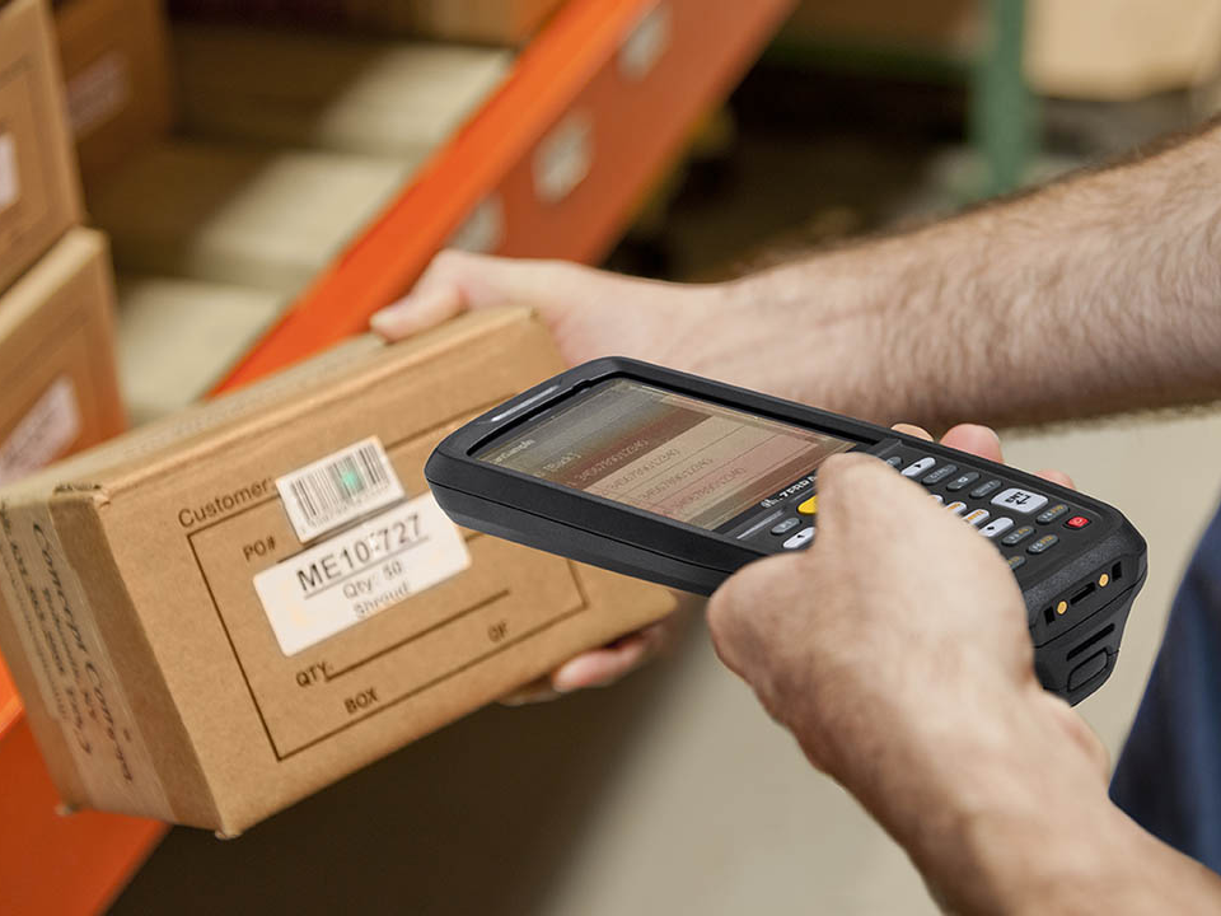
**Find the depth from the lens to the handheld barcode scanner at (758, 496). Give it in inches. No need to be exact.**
23

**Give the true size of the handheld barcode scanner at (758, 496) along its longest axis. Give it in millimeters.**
180

